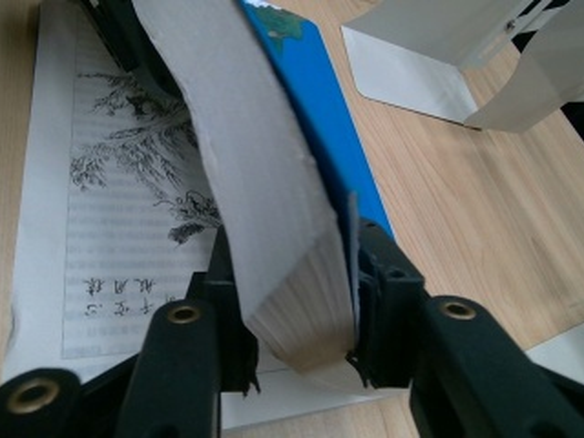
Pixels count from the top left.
> Is the spot at x=373, y=263 less than 20 centimetres from the camera?
A) Yes
B) No
A
> Check the photo: how much farther is the spot at x=468, y=214 than the spot at x=181, y=307?
A) 22 centimetres
B) 15 centimetres
A
> From the camera, how far is the spot at x=30, y=190?
A) 36 centimetres
B) 17 centimetres
C) 76 centimetres
D) 8 centimetres
B
> Tell me the distance from the viewpoint to the spot at x=411, y=367.
A) 8 centimetres
B) 16 centimetres
A
> Which has the larger distance to the camera, the spot at x=123, y=225 or the spot at x=460, y=316?
A) the spot at x=460, y=316
B) the spot at x=123, y=225
B
